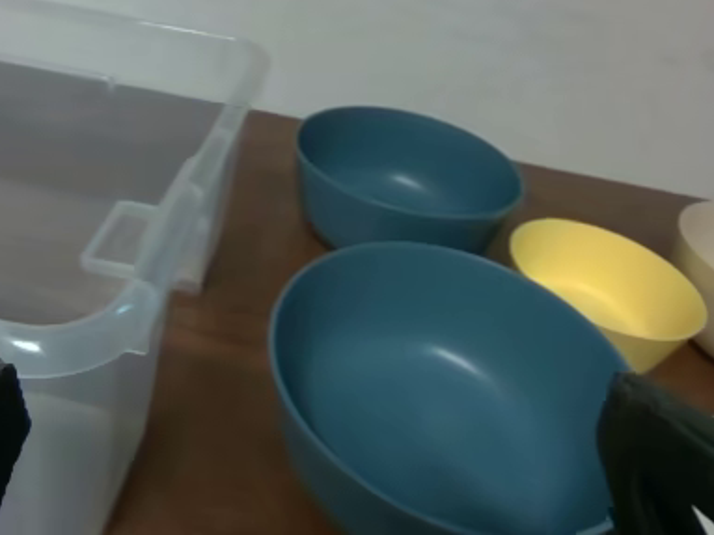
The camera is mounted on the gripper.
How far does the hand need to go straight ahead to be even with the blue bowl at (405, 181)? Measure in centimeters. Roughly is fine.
39 centimetres.
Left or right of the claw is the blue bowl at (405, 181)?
Right.
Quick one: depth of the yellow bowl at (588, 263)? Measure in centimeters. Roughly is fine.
43 centimetres.
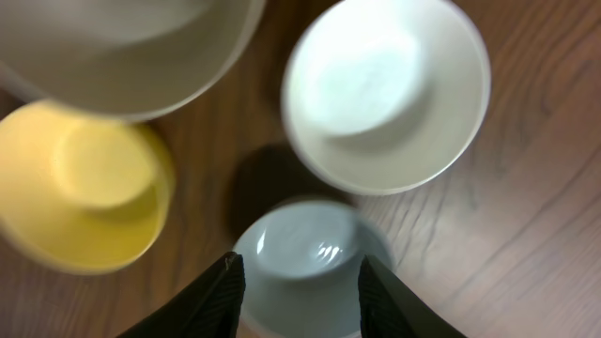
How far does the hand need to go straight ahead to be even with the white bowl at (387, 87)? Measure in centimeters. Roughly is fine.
16 centimetres.
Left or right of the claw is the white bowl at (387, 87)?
Right.
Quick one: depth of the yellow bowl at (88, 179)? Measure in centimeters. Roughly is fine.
24 centimetres.
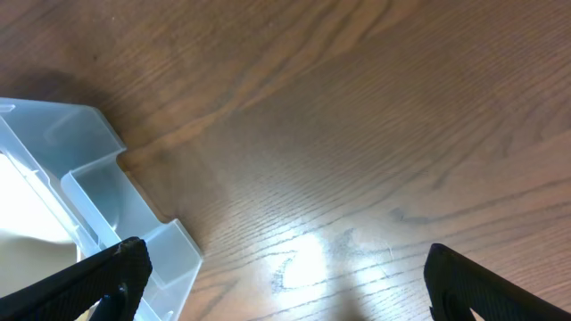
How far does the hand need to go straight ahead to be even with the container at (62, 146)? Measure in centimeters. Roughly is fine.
18 centimetres.
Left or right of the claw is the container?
Left.
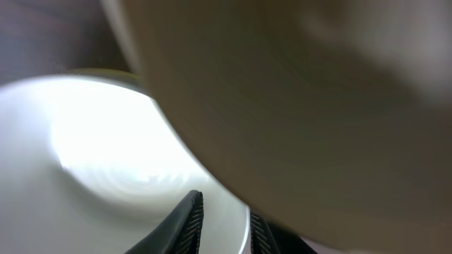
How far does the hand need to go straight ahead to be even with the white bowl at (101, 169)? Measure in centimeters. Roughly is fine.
4 centimetres.
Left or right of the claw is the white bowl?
Left.
